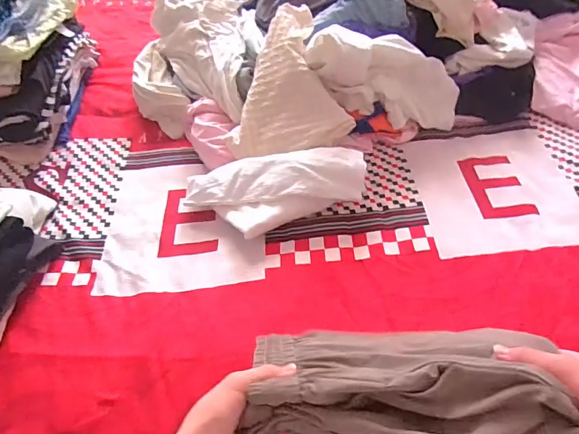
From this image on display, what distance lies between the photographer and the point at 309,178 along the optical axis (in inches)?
28.92

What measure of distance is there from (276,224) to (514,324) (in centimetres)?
40.8

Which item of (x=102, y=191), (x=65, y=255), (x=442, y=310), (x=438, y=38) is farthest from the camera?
(x=438, y=38)

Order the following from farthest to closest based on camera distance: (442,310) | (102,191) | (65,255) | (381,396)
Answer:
(102,191)
(65,255)
(442,310)
(381,396)

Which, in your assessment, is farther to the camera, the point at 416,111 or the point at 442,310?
the point at 416,111

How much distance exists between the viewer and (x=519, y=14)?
99.6 cm

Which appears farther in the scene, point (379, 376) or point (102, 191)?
point (102, 191)

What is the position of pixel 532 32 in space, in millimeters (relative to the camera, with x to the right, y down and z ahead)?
(578, -441, 994)

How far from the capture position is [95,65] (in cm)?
108.6

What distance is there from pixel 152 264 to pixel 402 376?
49.6 centimetres

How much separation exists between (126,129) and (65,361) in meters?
0.54

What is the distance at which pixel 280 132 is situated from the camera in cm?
79.9

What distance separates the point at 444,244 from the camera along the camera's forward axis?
72.3 centimetres

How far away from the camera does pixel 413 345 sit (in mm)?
495

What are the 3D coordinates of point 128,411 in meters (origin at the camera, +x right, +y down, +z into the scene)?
(-0.223, 0.268, 0.573)

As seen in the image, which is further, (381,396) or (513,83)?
(513,83)

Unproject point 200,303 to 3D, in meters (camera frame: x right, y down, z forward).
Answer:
(-0.142, 0.138, 0.667)

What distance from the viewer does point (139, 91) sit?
930mm

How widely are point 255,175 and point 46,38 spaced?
571mm

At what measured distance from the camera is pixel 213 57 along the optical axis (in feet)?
2.93

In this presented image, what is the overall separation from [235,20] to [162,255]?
576 millimetres

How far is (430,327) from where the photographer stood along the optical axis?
635 mm

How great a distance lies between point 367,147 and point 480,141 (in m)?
0.24
